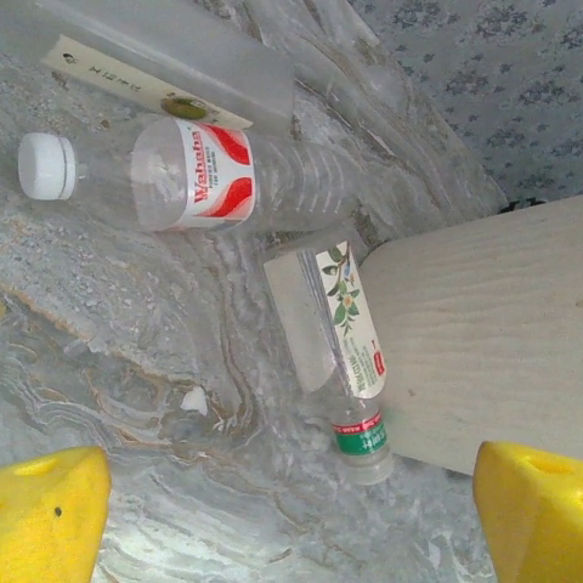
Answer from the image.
When listing objects in order starting from the image's left edge, does the white printed label at (354,327) come after or before the gripper?

after

Looking from the camera, where would a wedge on the green label at (362,437) stop it from drifting sideways into the bottle at (159,173), left or right?

left

If you swept your eyes down from the top edge of the picture, which of the green label at (362,437) or the bottle at (159,173) would you come to first?

the bottle

Camera's view: is leftward or rightward the way to push the bottle at (159,173) so it ends up touching the white printed label at (354,327)?

rightward

After a quarter turn clockwise of the image, which of the bottle at (159,173) or the white printed label at (354,327) lies closer to the left edge?

the white printed label

